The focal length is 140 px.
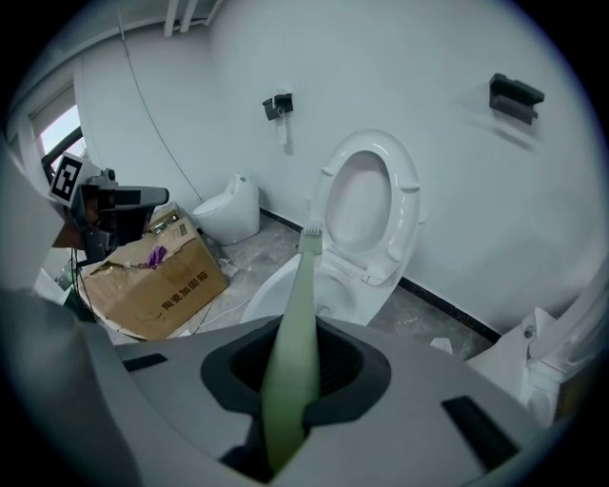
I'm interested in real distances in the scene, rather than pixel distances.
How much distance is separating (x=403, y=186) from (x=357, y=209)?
18.0 cm

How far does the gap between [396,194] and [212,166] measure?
191.4 cm

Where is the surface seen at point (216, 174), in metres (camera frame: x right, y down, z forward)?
(-1.043, -0.883, 1.514)

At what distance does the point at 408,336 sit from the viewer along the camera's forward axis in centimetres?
59.2

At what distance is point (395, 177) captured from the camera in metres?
0.298

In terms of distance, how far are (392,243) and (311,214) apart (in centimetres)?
30.4

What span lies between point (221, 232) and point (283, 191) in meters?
0.698

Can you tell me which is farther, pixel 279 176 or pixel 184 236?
pixel 279 176

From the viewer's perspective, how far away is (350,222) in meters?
0.495

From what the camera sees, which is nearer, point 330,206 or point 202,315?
point 330,206

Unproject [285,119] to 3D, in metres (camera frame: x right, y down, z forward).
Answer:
(-0.102, -0.849, 0.775)

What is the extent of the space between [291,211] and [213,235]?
0.799m

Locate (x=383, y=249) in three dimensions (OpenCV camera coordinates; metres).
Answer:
(0.236, 0.010, 0.378)

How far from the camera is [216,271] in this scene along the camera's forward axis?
881mm

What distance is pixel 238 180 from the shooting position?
3.726ft

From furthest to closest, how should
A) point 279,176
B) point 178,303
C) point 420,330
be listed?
point 279,176, point 178,303, point 420,330

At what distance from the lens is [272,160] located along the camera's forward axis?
43.57 inches

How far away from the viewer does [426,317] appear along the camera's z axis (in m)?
0.639

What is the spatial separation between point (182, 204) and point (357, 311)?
1974mm

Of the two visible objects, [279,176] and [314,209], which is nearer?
[314,209]

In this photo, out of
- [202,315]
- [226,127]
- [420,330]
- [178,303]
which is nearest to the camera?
[420,330]

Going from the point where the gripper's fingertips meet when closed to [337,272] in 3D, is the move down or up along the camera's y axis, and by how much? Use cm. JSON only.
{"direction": "down", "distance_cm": 4.6}

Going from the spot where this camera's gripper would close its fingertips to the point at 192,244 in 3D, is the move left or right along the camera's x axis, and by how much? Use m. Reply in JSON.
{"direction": "left", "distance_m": 0.611}

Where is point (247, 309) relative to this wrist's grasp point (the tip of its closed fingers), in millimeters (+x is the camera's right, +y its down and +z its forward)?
(-169, 157, 330)

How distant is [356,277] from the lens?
1.561ft

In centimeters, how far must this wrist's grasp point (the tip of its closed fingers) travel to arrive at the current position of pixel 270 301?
43.5

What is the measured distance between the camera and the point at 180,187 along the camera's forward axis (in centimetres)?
129.0
